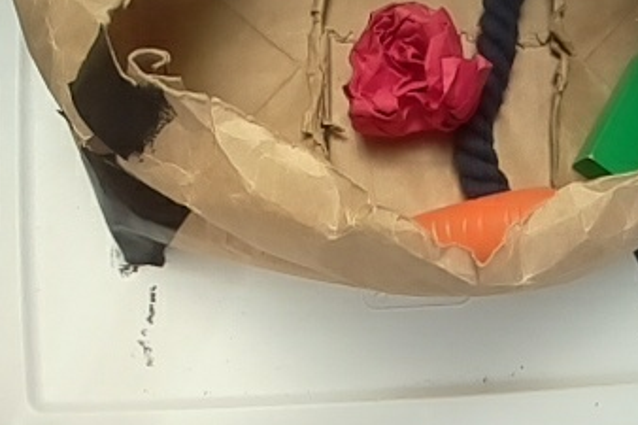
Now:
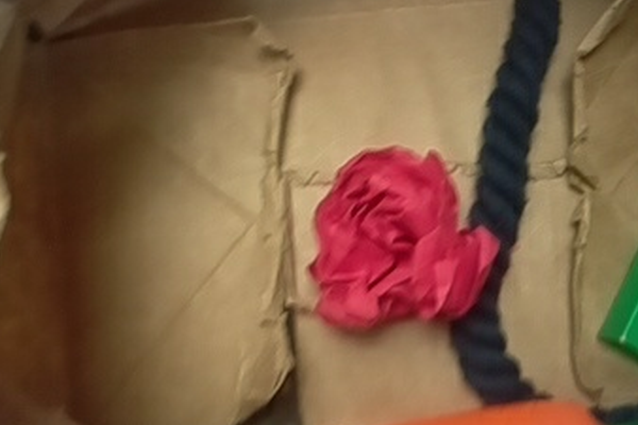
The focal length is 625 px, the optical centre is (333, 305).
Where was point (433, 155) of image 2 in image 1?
[443, 10]
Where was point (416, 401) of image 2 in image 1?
[424, 212]
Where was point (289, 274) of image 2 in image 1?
[327, 104]
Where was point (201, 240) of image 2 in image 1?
[257, 79]
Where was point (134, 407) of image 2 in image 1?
hidden
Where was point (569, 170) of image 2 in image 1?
[550, 39]
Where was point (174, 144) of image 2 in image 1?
[241, 7]
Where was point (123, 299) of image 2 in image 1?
hidden
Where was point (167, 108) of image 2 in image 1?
out of view
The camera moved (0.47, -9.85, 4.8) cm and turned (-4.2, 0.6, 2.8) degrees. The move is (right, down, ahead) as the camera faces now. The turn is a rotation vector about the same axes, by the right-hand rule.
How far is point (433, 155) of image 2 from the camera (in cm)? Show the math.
Same point in image 1: (443, 10)
Lens distortion: small
Corrected for the turn = (443, 10) rotated by (4.2, -0.6, -2.8) degrees = (424, -53)
Shift in y = -53 - 155 = -208 px
Pixels from centre = -53 - 305 = -358 px
Depth = (focal length * move down - pixels from centre * move ahead) / shift = (625 * (-9.85) - (-358) * 4.8) / (-208) = (-6156.25 - (-1718.4)) / (-208) = -4437.85 / (-208) = 21.3 cm
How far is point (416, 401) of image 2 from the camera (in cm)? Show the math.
Same point in image 1: (424, 212)
Lens distortion: small
Corrected for the turn = (424, 212) rotated by (4.2, -0.6, -2.8) degrees = (413, 160)
Shift in y = 160 - 401 = -241 px
Pixels from centre = 160 - 305 = -145 px
Depth = (focal length * move down - pixels from centre * move ahead) / shift = (625 * (-9.85) - (-145) * 4.8) / (-241) = (-6156.25 - (-696)) / (-241) = -5460.25 / (-241) = 22.7 cm
